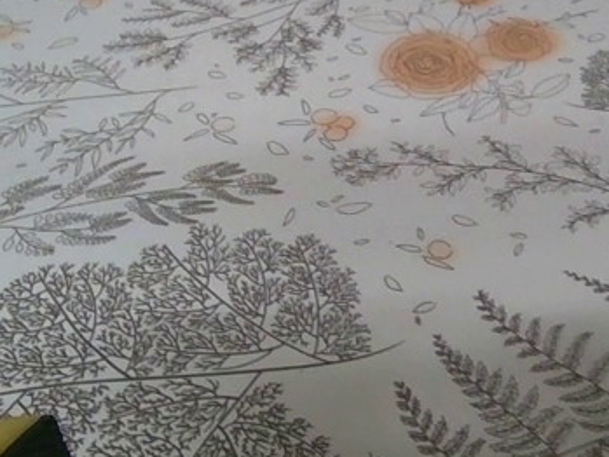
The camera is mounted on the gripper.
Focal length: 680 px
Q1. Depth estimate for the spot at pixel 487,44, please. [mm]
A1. The spot at pixel 487,44 appears at a camera distance of 273mm.

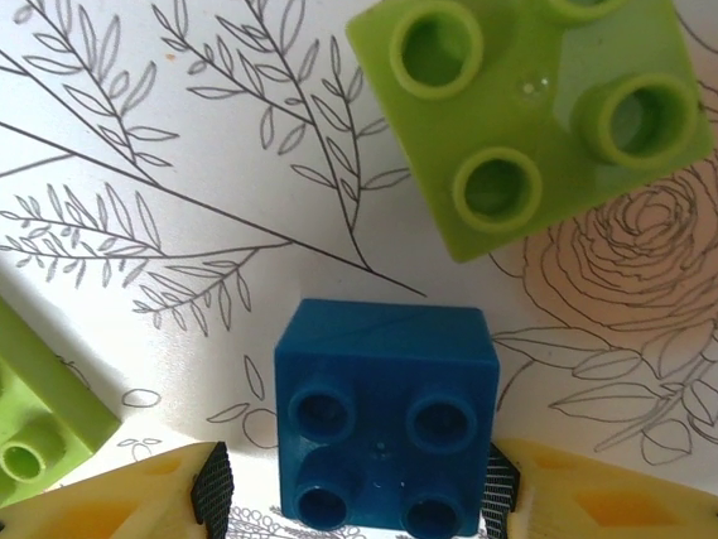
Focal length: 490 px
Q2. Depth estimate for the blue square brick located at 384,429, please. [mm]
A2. The blue square brick located at 384,429 appears at a camera distance of 70mm.

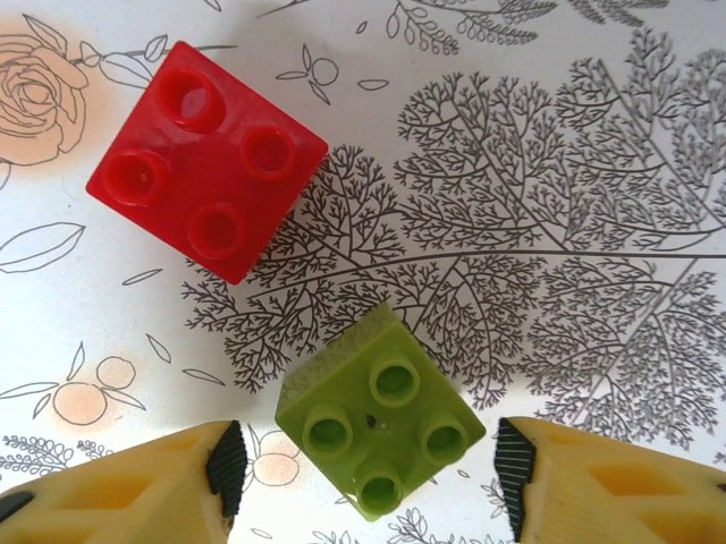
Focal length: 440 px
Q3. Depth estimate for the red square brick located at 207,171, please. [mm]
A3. The red square brick located at 207,171 appears at a camera distance of 77mm.

